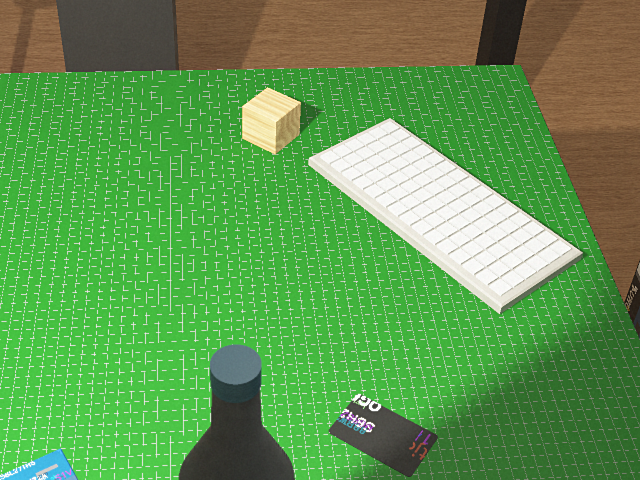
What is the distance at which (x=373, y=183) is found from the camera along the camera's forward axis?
1174mm

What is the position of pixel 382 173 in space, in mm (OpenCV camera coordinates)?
(72, -76, 1188)

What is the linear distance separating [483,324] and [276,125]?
34.2 centimetres

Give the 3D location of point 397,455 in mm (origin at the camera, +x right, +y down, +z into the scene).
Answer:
(69, 191, 921)

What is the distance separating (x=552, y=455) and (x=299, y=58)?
207.7cm

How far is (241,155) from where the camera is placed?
1.22 metres

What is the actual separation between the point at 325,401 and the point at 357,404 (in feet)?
0.10

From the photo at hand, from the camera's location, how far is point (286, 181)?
1.19 m

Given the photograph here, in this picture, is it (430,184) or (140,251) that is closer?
(140,251)

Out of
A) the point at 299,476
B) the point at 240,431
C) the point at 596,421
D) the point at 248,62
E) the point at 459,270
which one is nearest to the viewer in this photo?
the point at 240,431

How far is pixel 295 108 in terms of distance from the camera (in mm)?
1218

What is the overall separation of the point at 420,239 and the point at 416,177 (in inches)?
3.96

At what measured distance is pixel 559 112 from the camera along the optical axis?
107.96 inches

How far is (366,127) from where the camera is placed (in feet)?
4.18

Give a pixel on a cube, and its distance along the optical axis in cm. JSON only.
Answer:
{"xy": [271, 120], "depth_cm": 119.6}

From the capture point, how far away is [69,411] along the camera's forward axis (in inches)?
36.97

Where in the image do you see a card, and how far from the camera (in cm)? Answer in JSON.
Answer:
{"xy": [383, 435], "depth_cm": 93.6}

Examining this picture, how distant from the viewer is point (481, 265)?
1081mm

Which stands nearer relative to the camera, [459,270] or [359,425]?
[359,425]
